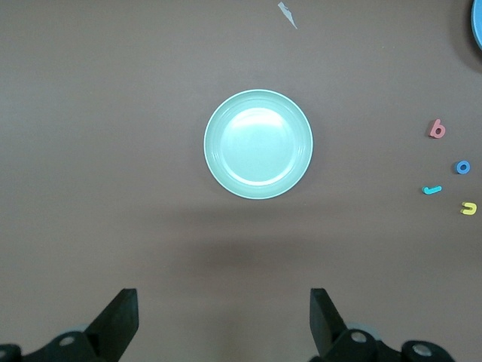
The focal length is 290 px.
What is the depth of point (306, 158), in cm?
53.5
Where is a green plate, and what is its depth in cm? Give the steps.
Pixel: (258, 144)
Edge pixels: (258, 89), (258, 199)
Span in pixels = 199 − 89 = 110 px
Physical span ≈ 19.9 cm
Depth = focal length × physical span / span in pixels = 290 × 19.9 / 110 = 52.5 cm
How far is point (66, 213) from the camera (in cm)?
57.9
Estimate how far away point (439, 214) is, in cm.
56.7
